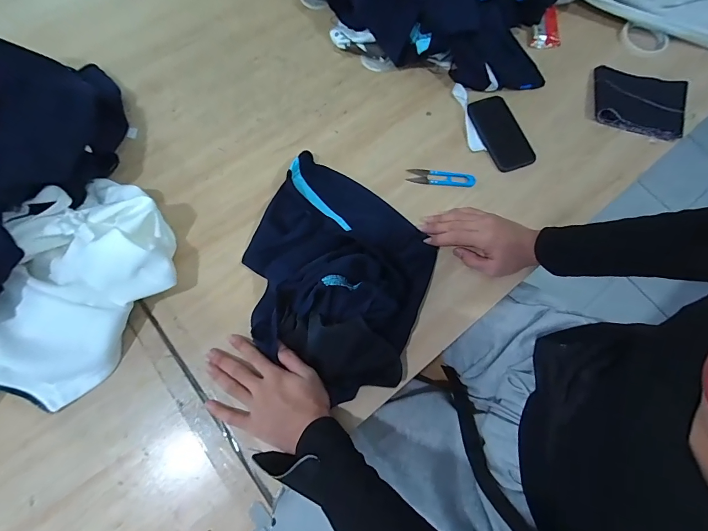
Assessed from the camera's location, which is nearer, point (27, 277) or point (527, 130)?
point (27, 277)

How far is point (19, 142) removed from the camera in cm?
44.7

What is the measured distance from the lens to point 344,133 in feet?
2.196

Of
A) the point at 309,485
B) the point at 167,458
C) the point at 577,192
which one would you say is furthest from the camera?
the point at 577,192

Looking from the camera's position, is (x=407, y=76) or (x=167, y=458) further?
(x=407, y=76)

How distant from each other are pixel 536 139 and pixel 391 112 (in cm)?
28.3

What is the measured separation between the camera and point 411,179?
0.645 meters

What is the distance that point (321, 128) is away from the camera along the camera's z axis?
26.59 inches

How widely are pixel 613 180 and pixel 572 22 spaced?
0.371 meters

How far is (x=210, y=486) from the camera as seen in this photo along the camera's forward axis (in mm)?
487

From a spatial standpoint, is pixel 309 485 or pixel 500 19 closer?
pixel 309 485

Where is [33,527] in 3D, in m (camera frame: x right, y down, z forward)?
(-0.402, 0.330, 0.458)

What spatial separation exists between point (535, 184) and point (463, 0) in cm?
34.0

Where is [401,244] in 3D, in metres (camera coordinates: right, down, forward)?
(0.073, -0.033, 0.567)

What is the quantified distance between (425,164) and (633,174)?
378 millimetres

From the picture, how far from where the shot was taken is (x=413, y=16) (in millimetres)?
637

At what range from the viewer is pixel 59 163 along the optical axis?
19.67 inches

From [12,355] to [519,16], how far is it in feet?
3.335

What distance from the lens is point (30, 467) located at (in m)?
0.480

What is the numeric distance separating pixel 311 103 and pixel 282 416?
21.50 inches

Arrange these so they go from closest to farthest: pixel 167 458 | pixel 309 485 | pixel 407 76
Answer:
pixel 309 485, pixel 167 458, pixel 407 76

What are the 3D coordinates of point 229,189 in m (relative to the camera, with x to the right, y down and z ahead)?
(-0.215, -0.132, 0.629)

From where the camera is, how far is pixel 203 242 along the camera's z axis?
0.589 metres
